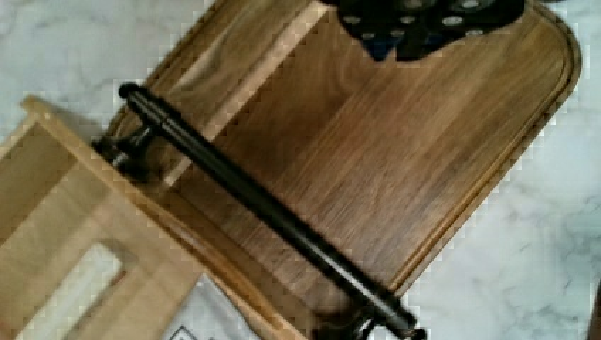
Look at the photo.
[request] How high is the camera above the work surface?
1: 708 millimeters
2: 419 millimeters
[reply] 2: 419 millimeters
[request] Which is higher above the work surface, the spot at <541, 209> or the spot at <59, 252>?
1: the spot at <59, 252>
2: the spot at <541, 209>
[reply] 1: the spot at <59, 252>
